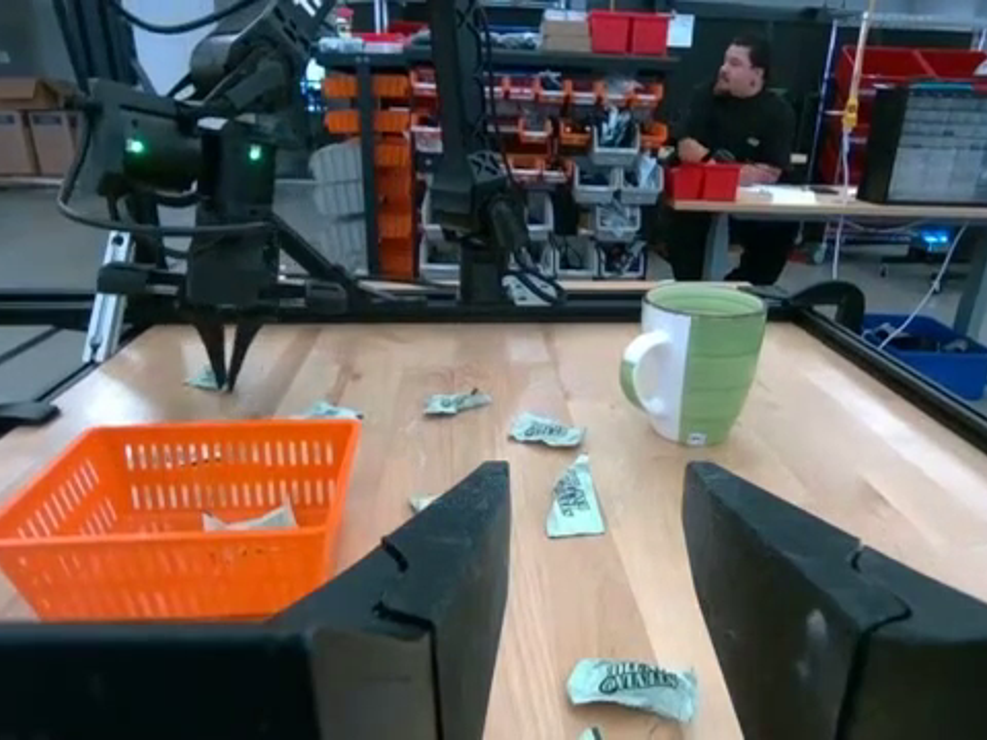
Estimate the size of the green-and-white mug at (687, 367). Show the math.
Real size ~ 11.6 cm
Edge pixels: (664, 437), (715, 287)
Size in the image = sqrt((715 - 664)**2 + (437 - 287)**2) = 158 px
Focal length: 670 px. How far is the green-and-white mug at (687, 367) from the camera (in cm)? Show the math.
Depth = focal length * real size / size in the image = 670 * 11.6 / 158 = 49.2 cm
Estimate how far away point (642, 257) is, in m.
2.319
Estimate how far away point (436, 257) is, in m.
2.415
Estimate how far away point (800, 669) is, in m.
0.069
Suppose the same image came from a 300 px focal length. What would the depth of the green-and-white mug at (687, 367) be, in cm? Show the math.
Depth = focal length * real size / size in the image = 300 * 11.6 / 158 = 22.0 cm
